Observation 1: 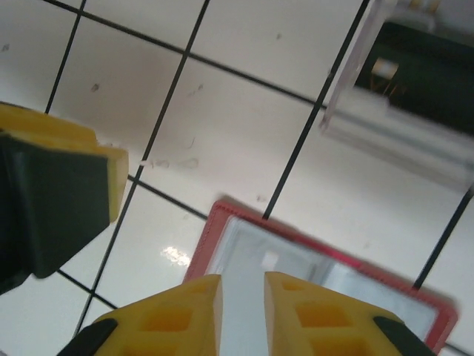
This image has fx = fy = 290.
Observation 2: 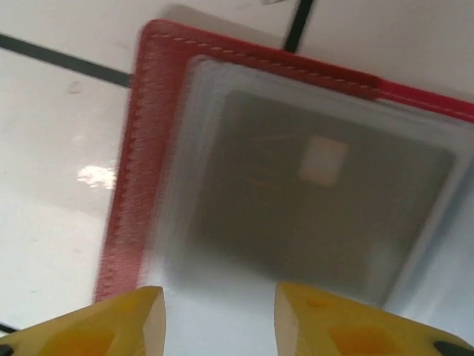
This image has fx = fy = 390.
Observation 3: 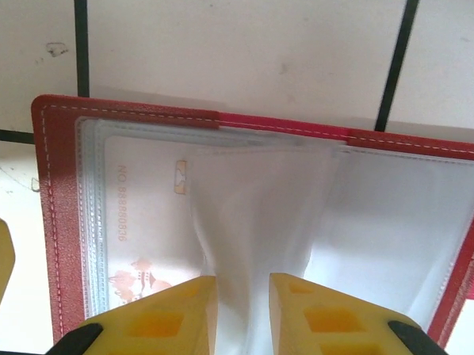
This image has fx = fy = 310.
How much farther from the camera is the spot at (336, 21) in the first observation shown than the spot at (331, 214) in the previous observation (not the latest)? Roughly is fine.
8 cm
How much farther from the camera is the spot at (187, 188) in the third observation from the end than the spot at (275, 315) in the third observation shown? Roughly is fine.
13 cm
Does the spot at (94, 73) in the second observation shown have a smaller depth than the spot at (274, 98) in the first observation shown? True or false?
True
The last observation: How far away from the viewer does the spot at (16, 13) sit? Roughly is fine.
9 cm
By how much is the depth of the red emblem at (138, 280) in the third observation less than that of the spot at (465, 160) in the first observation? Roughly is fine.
5 cm
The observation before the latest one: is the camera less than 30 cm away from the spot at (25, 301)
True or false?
True
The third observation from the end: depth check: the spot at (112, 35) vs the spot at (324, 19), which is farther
The spot at (112, 35)
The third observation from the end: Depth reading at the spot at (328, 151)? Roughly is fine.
18 cm
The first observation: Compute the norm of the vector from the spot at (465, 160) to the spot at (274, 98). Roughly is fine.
12 cm
